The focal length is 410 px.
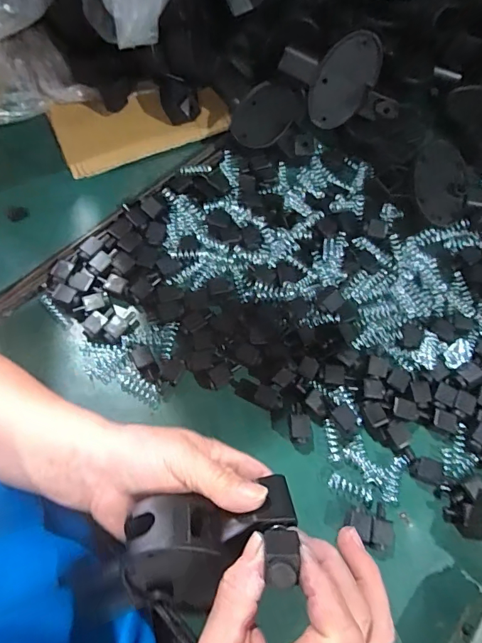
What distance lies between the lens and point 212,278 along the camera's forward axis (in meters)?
0.44

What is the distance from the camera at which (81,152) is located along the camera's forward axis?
0.49 metres

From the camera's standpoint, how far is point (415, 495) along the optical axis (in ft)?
1.25

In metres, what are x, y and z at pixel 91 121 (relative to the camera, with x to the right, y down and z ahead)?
(-0.187, -0.250, 0.513)

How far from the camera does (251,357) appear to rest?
0.41 meters

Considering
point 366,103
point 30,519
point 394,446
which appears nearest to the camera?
point 30,519

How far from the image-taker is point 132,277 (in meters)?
0.43

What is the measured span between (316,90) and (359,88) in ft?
0.16

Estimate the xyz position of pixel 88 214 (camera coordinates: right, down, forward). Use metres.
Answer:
(-0.175, -0.123, 0.472)

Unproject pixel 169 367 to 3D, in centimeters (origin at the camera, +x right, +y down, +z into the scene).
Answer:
(-7.0, 4.5, 40.4)

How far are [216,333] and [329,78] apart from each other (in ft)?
1.03

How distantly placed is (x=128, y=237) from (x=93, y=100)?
20.2 centimetres

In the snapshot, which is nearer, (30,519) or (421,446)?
(30,519)

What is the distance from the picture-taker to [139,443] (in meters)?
0.26

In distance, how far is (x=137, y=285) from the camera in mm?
430

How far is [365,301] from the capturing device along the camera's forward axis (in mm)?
439

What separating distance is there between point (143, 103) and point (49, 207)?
182 millimetres

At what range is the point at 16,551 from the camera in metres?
0.27

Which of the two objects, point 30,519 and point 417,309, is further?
point 417,309

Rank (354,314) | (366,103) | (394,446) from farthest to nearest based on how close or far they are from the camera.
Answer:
(366,103) > (354,314) > (394,446)

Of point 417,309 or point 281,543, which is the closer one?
point 281,543

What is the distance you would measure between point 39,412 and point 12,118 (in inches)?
15.18

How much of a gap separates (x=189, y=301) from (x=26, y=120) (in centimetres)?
32.2
